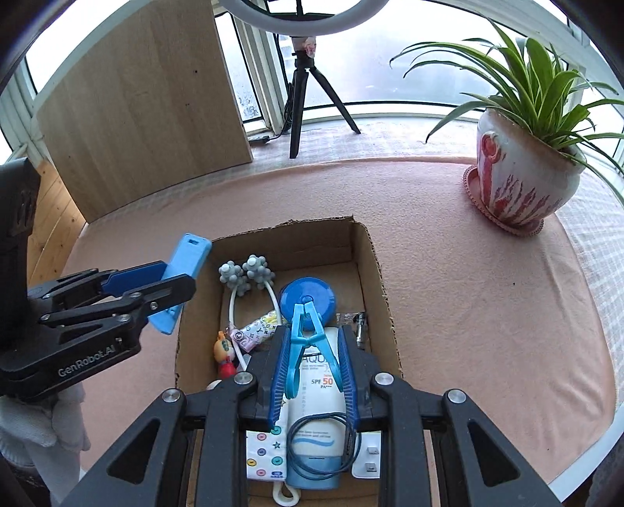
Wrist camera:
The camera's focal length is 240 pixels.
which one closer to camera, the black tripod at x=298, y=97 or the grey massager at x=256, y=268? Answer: the grey massager
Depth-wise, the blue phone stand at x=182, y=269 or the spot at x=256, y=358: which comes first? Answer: the spot at x=256, y=358
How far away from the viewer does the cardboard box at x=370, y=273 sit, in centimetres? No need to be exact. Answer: 20 centimetres
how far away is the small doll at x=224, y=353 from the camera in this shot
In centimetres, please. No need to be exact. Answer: 20 centimetres
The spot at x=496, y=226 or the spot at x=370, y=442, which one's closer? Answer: the spot at x=370, y=442
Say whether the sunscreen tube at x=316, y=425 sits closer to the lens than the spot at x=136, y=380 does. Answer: yes
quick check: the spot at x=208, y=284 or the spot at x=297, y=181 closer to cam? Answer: the spot at x=208, y=284
